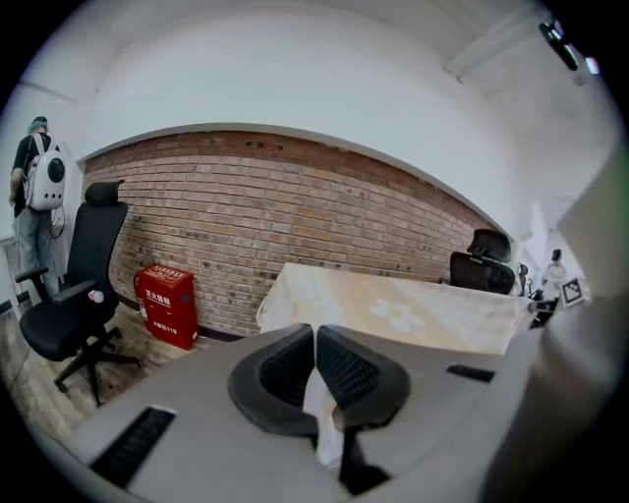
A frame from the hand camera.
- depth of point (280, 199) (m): 0.815
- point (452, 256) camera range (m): 0.898
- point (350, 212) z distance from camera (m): 0.875
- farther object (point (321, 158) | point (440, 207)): point (440, 207)
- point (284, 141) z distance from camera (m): 0.745
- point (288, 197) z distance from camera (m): 0.818
